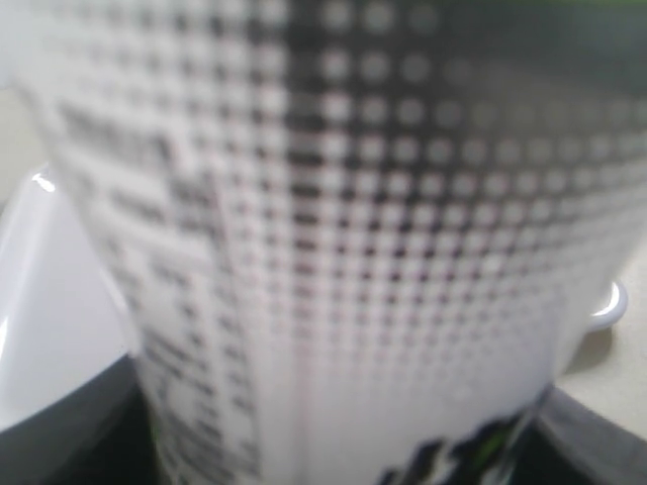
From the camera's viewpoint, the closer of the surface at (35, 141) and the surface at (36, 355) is the surface at (36, 355).
